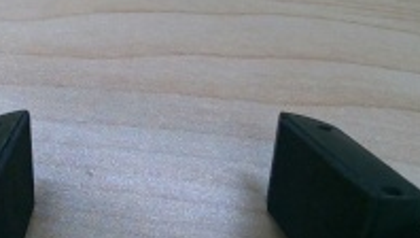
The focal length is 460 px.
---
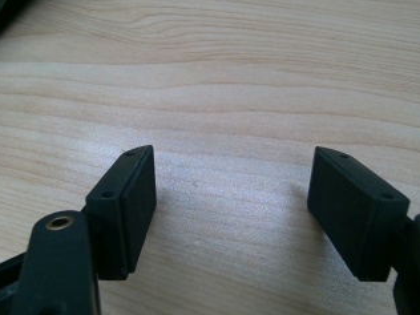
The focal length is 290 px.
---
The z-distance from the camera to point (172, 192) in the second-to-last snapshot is 0.112 m.
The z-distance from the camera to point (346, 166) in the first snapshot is 0.078 m.
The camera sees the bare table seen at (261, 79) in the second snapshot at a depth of 0.141 m.
